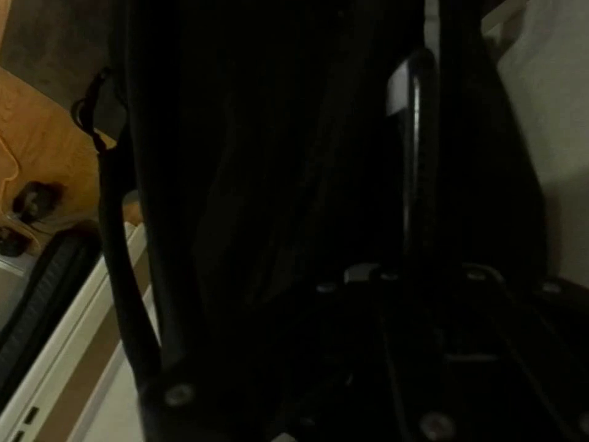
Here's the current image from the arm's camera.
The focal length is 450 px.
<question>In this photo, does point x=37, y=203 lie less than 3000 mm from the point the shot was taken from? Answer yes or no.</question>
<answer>yes</answer>
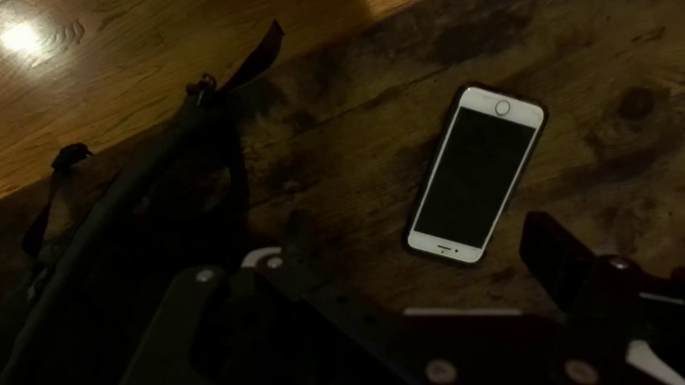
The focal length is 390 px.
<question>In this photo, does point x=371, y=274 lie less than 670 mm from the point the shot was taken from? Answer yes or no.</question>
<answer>yes</answer>
